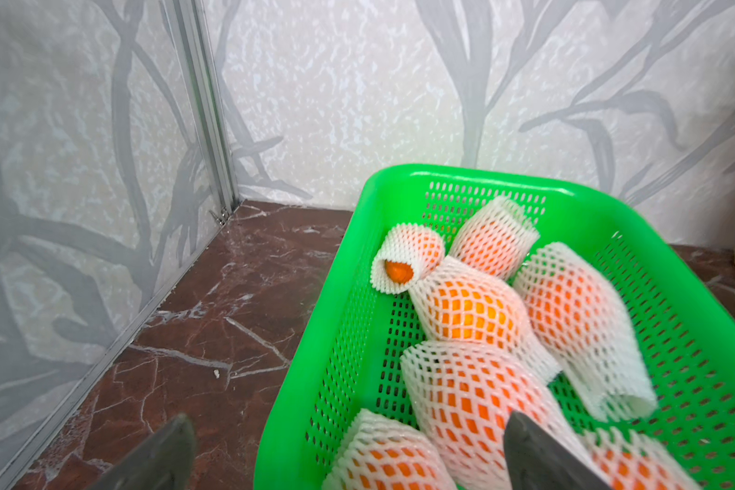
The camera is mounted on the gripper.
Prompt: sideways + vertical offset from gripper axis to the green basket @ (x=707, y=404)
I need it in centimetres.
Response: 21.8 cm right, then 7.2 cm down.

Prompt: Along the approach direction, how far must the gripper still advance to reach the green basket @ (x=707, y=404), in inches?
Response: 2.6 in.

